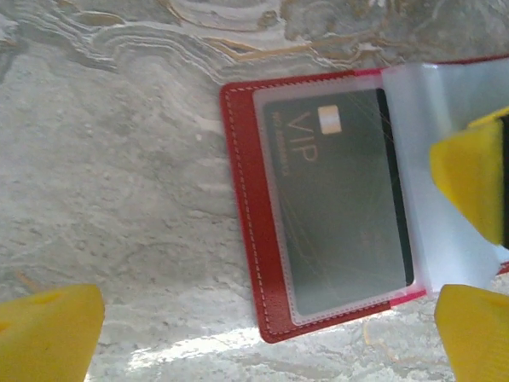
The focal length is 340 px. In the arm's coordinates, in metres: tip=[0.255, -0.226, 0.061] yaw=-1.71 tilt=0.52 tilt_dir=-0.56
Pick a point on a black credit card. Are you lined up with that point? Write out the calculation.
Black credit card: pixel (334, 179)
Going straight down, the gripper lands at: (245, 269)
Error right in the image ≈ 0.035 m
Error up in the image ≈ 0.035 m
Image right, in the arm's axes = (cos(yaw), sin(yaw)) = (cos(-1.71), sin(-1.71)) = (-0.139, -0.990)
Image up, in the arm's axes = (-sin(yaw), cos(yaw)) = (0.990, -0.139)
Move = error right × image right + error up × image up = 0.035 × (-0.139, -0.990) + 0.035 × (0.990, -0.139) = (0.030, -0.040) m
Goal = tip + move = (0.255, -0.226) + (0.030, -0.040) = (0.285, -0.266) m
Length of the move = √(0.030² + (-0.040)²) = 0.050 m
Lined up (within 0.02 m)? 0.050 ≥ 0.02, so no
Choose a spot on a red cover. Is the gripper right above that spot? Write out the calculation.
Red cover: pixel (275, 326)
Going straight down, the gripper lands at: (245, 269)
Error right in the image ≈ 0.012 m
Error up in the image ≈ -0.024 m
Image right, in the arm's axes = (cos(yaw), sin(yaw)) = (cos(-1.71), sin(-1.71)) = (-0.139, -0.990)
Image up, in the arm's axes = (-sin(yaw), cos(yaw)) = (0.990, -0.139)
Move = error right × image right + error up × image up = 0.012 × (-0.139, -0.990) + (-0.024) × (0.990, -0.139) = (-0.025, -0.009) m
Goal = tip + move = (0.255, -0.226) + (-0.025, -0.009) = (0.230, -0.235) m
Length of the move = √((-0.025)² + (-0.009)²) = 0.027 m
Lined up (within 0.02 m)? 0.027 ≥ 0.02, so no
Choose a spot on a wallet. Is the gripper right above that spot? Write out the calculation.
Wallet: pixel (354, 234)
Going straight down, the gripper lands at: (245, 269)
Error right in the image ≈ 0.046 m
Error up in the image ≈ 0.012 m
Image right, in the arm's axes = (cos(yaw), sin(yaw)) = (cos(-1.71), sin(-1.71)) = (-0.139, -0.990)
Image up, in the arm's axes = (-sin(yaw), cos(yaw)) = (0.990, -0.139)
Move = error right × image right + error up × image up = 0.046 × (-0.139, -0.990) + 0.012 × (0.990, -0.139) = (0.005, -0.047) m
Goal = tip + move = (0.255, -0.226) + (0.005, -0.047) = (0.260, -0.273) m
Length of the move = √(0.005² + (-0.047)²) = 0.047 m
Lined up (within 0.02 m)? 0.047 ≥ 0.02, so no
